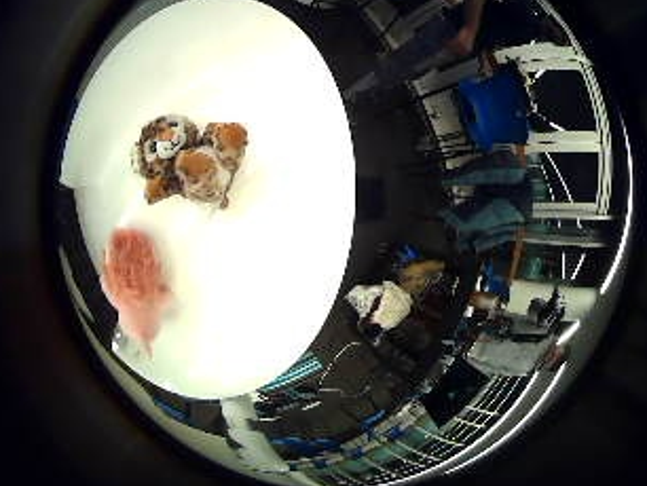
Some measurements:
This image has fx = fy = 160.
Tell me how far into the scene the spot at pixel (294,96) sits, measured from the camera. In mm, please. Approx. 196 millimeters
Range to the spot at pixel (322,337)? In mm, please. Approx. 1337 millimeters
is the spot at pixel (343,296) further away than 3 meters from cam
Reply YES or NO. NO
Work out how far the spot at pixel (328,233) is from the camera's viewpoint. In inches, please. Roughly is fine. Approx. 11 inches
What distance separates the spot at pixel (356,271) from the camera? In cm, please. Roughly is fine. Approx. 127 centimeters
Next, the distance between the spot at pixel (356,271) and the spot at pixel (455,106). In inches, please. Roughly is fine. Approx. 91 inches
